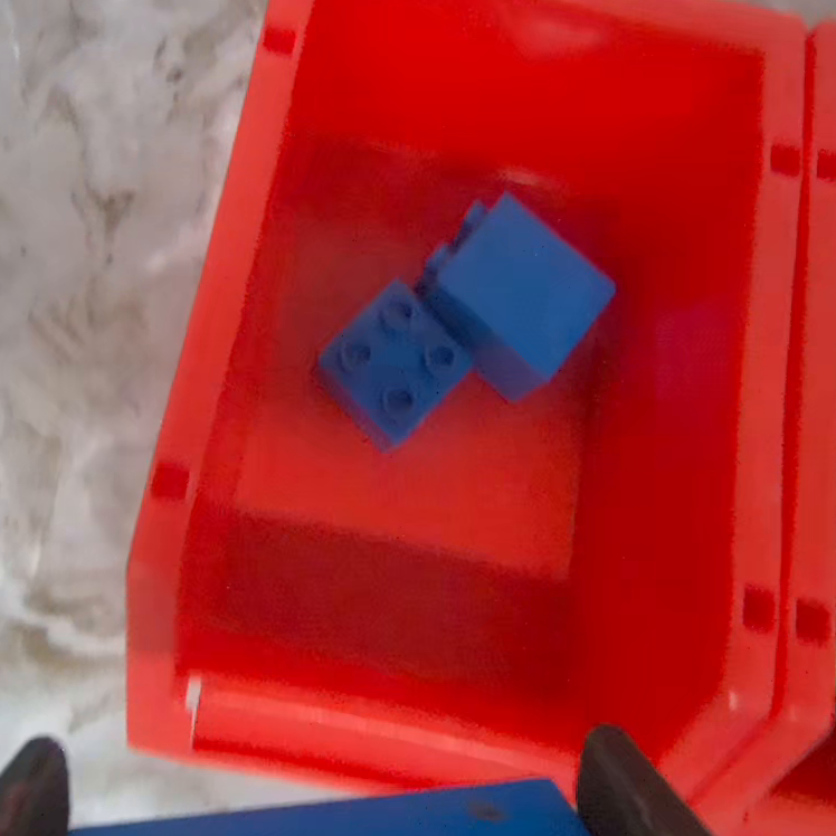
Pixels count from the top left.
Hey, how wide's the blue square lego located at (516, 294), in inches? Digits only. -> 1.6
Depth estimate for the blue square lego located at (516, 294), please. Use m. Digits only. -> 0.197
